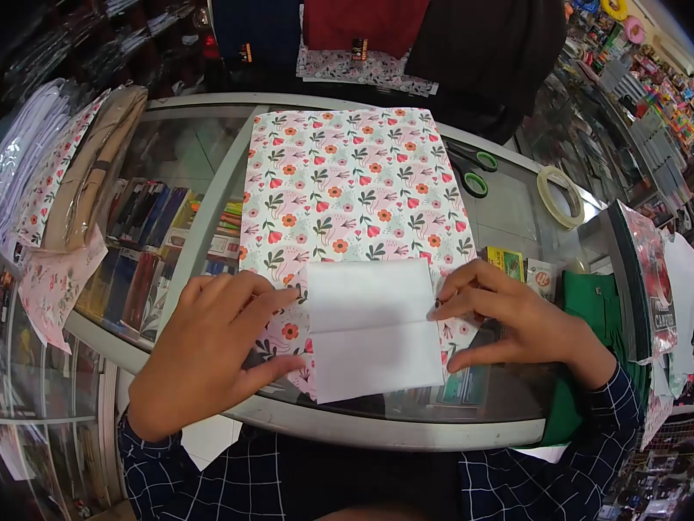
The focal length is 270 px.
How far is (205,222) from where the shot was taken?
0.788ft

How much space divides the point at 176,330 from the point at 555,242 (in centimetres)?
194.3

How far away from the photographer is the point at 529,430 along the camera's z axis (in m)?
0.18

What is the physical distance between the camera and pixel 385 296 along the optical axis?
223 mm

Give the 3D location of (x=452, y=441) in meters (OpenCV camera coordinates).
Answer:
(0.093, 0.158, 0.182)

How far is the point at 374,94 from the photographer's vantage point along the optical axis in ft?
4.87

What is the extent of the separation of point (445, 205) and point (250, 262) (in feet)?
0.65

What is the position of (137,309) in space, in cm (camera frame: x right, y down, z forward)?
(-40.3, 8.9, 38.8)

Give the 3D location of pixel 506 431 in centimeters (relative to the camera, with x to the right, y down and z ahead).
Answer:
(15.5, 16.4, 18.4)

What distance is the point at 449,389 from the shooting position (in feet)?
1.26

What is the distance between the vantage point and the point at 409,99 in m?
1.60

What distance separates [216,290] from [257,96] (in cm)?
28.9

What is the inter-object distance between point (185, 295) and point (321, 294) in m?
0.11

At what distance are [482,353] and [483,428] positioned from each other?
0.259ft

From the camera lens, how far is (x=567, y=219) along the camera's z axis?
0.908 feet

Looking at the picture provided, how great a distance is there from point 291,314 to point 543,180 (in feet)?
1.20

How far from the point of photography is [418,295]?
226 millimetres

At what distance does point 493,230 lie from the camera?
1580mm
